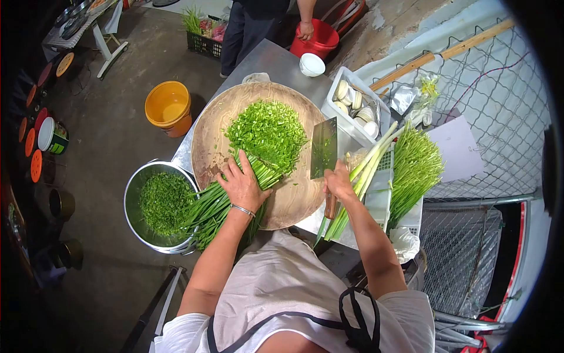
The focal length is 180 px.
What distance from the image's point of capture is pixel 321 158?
535mm

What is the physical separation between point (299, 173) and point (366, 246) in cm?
30.3

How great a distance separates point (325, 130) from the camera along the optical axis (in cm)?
55.8

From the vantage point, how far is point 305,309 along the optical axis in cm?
17.2

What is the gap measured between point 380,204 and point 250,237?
0.53 m

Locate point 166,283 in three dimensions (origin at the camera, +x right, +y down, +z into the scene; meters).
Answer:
(-0.728, 0.715, 0.839)

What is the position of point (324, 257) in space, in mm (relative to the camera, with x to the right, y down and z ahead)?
(352, 661, 1284)

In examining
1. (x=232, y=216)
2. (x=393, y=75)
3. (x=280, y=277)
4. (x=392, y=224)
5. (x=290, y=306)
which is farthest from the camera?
(x=392, y=224)

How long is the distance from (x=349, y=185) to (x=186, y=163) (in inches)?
19.20

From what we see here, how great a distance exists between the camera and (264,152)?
1.669 feet

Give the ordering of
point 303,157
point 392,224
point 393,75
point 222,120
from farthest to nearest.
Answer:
point 392,224
point 393,75
point 303,157
point 222,120

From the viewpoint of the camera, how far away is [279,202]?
54.0 cm

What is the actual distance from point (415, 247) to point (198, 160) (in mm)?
960

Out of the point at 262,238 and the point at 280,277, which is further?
the point at 262,238

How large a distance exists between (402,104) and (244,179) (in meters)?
0.86

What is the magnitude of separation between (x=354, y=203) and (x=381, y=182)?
1.260 feet

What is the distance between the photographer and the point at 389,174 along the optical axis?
0.64 metres

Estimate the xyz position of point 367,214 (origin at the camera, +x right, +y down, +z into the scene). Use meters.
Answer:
(0.206, 0.099, 0.380)

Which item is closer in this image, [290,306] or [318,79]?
[290,306]

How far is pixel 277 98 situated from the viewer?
22.10 inches

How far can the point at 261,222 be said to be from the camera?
0.52 metres

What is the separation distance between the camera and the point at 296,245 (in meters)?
0.47

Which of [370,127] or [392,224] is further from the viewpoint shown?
[392,224]
